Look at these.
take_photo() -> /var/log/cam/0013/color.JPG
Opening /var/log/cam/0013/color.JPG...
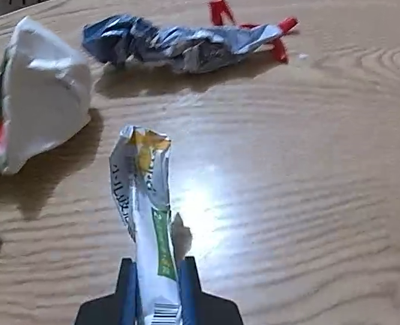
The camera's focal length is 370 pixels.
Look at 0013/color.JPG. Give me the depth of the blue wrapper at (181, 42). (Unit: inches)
8.7 inches
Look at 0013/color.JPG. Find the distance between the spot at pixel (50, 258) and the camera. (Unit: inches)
6.2 inches
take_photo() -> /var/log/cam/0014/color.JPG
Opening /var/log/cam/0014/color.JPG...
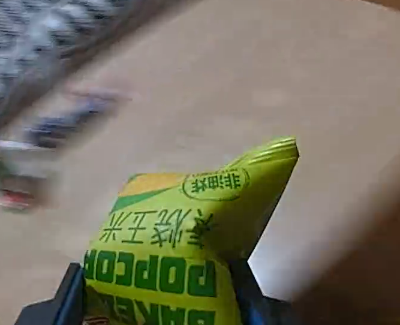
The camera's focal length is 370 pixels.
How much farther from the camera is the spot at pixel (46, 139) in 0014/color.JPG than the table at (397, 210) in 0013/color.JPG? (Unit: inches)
11.6 inches
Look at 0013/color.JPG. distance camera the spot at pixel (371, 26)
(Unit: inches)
10.3 inches
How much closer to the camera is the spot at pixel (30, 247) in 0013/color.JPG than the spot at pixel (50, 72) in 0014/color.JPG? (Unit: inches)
29.9 inches
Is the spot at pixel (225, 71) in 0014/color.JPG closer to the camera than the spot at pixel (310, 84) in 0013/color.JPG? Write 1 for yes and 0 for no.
0
